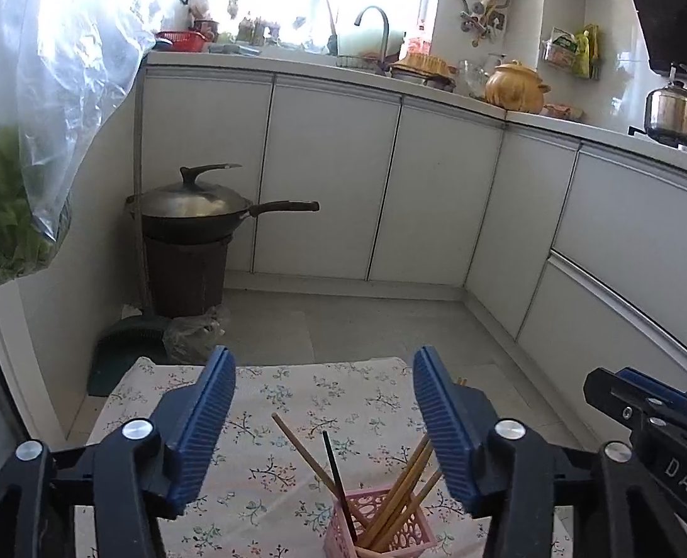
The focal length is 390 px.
[INFO] camera range to the wok at (195, 206): 86 cm
[INFO] measured depth of the point at (413, 221): 131 cm
[INFO] far object the point at (367, 0) vs the pink holder at (379, 540): the point at (367, 0)
[INFO] the point at (85, 143) z distance from camera: 21 cm
[INFO] the point at (290, 252) distance from lens: 128 cm
[INFO] measured distance the wok at (195, 206) to the pink holder at (379, 540): 80 cm
[INFO] sensor-to-point at (160, 477) distance: 7 cm
